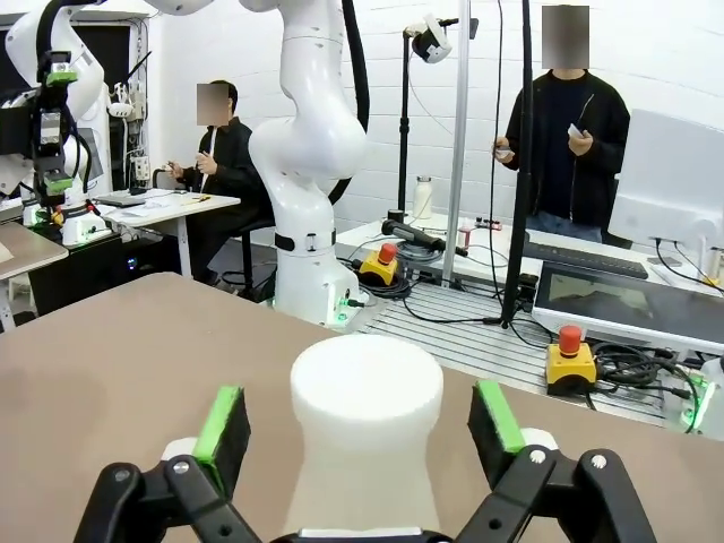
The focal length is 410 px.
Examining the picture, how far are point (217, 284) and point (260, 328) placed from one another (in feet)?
7.071

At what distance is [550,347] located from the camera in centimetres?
62.8

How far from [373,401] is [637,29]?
276.0cm

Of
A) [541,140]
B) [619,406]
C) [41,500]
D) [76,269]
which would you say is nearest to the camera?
[41,500]

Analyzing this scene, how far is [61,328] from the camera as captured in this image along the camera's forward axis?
483mm

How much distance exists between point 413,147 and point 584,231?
1.575 m

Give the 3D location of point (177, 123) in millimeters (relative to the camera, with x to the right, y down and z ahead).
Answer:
(-1911, -1619, 3775)

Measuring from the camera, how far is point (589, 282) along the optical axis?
2.971 feet

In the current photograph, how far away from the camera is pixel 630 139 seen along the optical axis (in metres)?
0.859

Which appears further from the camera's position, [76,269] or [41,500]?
[76,269]

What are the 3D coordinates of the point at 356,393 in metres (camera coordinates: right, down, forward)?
(-0.001, 0.036, 0.124)

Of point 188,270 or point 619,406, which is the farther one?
point 188,270

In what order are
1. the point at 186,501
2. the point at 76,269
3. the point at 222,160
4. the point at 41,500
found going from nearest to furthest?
the point at 186,501, the point at 41,500, the point at 76,269, the point at 222,160

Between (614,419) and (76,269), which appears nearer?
(614,419)

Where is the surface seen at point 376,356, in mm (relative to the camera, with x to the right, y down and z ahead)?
(6, 28, 144)

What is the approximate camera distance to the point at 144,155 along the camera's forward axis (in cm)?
414.7

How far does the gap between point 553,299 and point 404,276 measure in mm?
376

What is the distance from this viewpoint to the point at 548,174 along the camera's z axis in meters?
1.387

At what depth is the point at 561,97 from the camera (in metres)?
1.292

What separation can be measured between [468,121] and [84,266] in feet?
7.603

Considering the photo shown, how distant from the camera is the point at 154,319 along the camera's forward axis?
1.728 ft

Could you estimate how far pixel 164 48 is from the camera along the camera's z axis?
11.680 ft

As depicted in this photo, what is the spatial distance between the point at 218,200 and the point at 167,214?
0.343m
